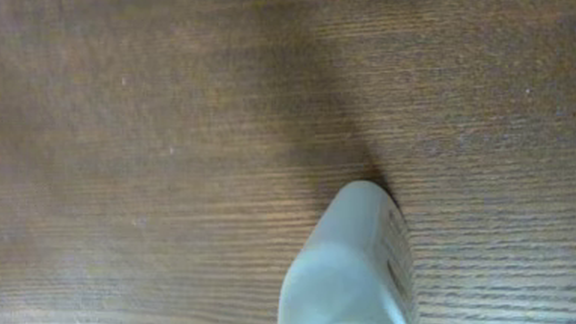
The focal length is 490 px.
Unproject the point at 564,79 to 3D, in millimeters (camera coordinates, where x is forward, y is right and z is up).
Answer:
(173, 104, 32)

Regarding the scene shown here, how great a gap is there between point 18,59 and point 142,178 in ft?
0.232

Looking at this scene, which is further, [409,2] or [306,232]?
[306,232]

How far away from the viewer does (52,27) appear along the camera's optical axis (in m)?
0.219

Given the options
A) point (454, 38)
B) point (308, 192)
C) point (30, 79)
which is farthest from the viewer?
point (30, 79)

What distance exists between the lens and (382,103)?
19.1cm

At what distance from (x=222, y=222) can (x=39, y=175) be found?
84 millimetres

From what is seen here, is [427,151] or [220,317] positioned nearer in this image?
[427,151]

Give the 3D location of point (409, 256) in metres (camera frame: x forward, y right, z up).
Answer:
(0.188, 0.048, -0.038)

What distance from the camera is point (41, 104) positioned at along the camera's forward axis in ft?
0.739

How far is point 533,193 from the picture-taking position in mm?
182

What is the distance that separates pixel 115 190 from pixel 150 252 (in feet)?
0.100

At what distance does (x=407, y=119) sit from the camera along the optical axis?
0.189 m

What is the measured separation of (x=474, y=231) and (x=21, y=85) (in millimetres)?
199

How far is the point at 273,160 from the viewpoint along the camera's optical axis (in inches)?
8.06

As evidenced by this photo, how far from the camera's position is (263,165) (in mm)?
206

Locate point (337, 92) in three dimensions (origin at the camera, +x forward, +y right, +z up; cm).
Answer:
(19.4, 2.0, 2.7)

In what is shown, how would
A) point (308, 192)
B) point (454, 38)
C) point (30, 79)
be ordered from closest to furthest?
point (454, 38) → point (308, 192) → point (30, 79)

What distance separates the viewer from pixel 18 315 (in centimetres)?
24.5

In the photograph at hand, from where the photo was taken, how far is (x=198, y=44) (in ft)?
0.672

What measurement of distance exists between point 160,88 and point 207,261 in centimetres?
7.6

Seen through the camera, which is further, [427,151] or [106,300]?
[106,300]
